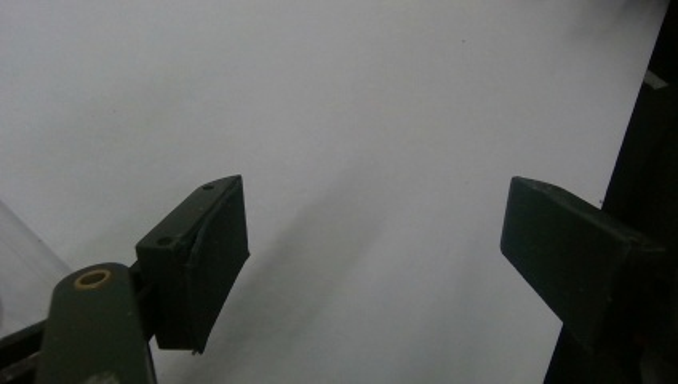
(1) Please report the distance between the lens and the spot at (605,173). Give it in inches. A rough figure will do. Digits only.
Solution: 8
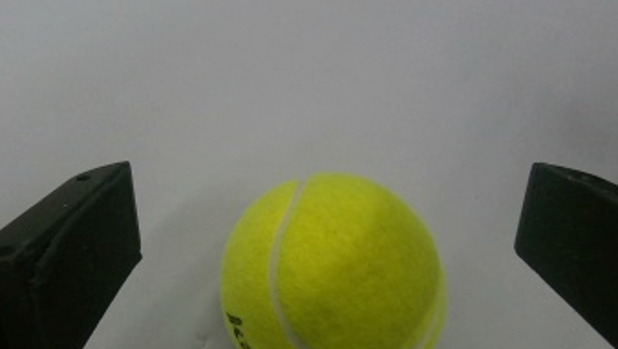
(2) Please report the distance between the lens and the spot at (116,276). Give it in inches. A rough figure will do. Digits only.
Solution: 3
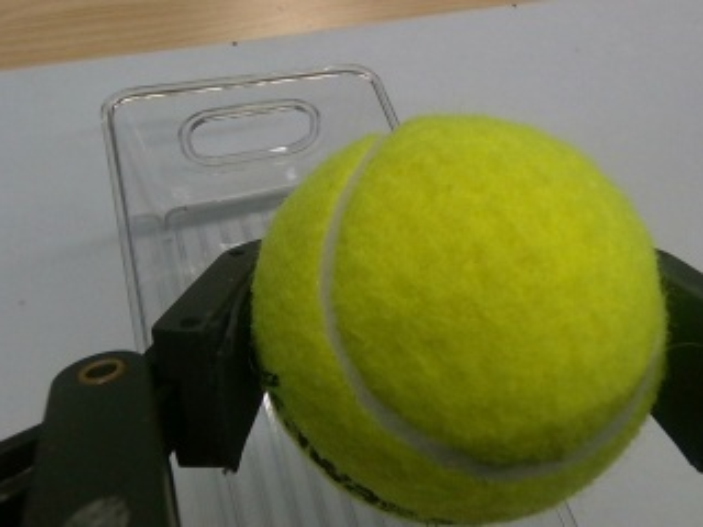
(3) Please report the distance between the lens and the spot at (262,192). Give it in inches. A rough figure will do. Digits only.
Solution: 10
